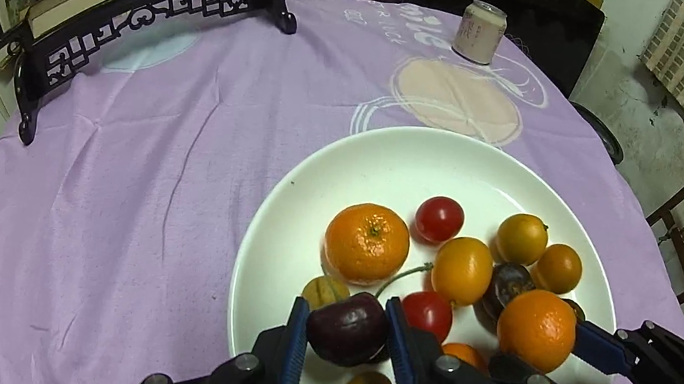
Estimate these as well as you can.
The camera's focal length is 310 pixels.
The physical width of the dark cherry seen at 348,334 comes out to 3.0cm.
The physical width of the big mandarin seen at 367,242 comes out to 4.5cm.
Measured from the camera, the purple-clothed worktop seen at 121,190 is 18.3cm away.
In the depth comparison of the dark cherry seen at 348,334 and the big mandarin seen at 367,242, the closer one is the dark cherry.
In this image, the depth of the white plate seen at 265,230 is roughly 15.3cm.
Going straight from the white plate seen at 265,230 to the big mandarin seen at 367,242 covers 5.2cm.
